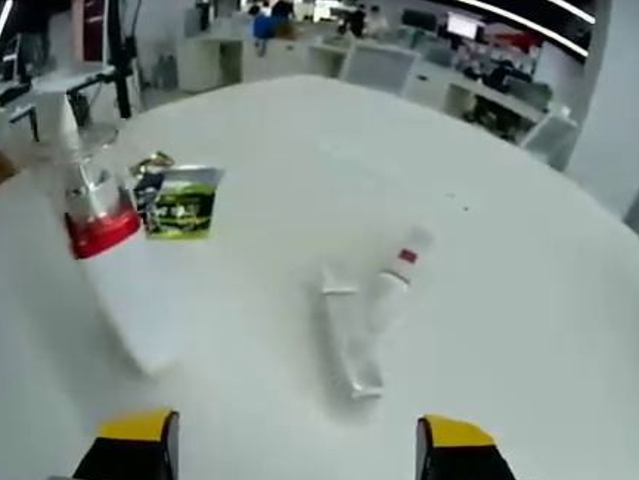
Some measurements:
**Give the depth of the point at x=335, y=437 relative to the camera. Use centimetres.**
Maybe 17.3 cm.

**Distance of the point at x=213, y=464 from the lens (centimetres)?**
The depth is 14.7 cm.

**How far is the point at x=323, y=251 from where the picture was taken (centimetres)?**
30.9 cm or so.

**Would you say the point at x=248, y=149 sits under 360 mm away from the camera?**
No.

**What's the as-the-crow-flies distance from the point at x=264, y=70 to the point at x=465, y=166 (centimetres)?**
259.9 cm

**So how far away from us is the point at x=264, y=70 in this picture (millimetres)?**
I'd say 2574 mm.

